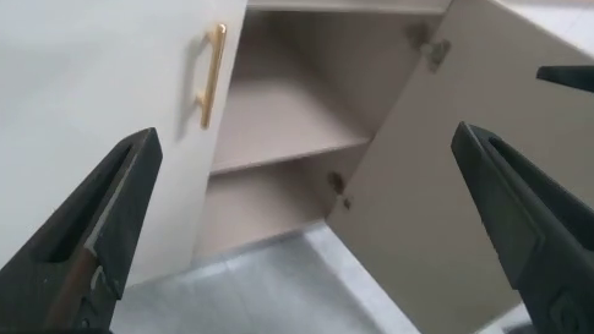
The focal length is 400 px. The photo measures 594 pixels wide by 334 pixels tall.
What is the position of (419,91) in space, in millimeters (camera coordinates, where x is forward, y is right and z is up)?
(696, 211, 132)

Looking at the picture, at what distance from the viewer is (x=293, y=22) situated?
3.101 feet

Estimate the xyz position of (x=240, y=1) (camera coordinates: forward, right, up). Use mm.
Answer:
(427, -62, 181)

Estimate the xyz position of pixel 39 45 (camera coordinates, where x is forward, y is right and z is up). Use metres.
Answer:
(0.353, -0.240, 0.113)

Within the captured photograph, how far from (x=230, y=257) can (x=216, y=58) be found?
668mm

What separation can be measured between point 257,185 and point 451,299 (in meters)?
0.502

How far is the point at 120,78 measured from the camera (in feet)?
1.381

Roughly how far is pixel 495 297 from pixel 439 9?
19.57 inches

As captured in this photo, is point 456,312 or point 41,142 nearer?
point 41,142

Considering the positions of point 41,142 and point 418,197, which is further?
point 418,197

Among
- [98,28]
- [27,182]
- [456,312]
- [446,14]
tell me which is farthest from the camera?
[456,312]

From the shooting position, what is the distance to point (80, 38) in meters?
0.366

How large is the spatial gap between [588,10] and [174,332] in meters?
1.076

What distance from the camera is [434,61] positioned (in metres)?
0.656

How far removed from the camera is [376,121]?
0.796 meters

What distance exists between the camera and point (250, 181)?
39.52 inches

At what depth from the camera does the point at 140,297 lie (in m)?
0.868

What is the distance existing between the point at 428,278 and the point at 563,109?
0.413 metres

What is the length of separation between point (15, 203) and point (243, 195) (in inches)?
21.16

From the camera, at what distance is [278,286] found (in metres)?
0.998

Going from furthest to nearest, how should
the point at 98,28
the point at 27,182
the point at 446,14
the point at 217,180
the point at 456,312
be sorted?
the point at 217,180 → the point at 456,312 → the point at 446,14 → the point at 27,182 → the point at 98,28

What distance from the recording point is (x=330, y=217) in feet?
3.185

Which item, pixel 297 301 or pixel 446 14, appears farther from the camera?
pixel 297 301
